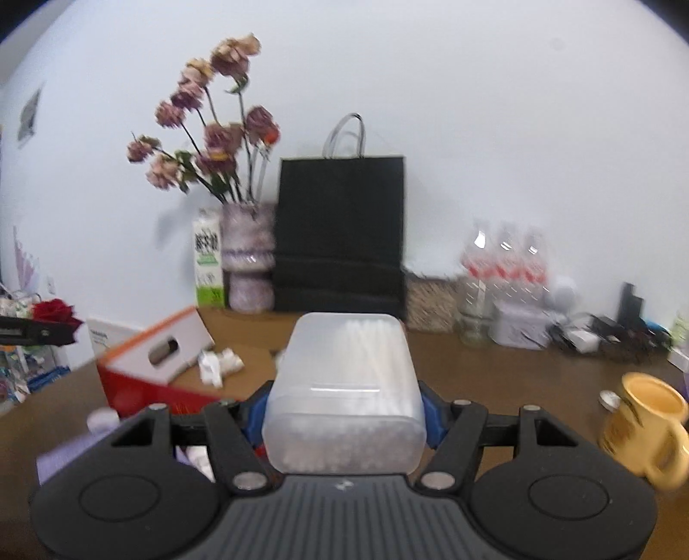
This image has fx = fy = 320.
### Compute the depth of pixel (294, 103) in camera coordinates.
63.0 cm

### How far into the scene is the worktop @ (495, 379), counting from the camera?
42.2 cm

### Where along the depth axis is pixel (260, 381), counting from the camera?
40.8 cm

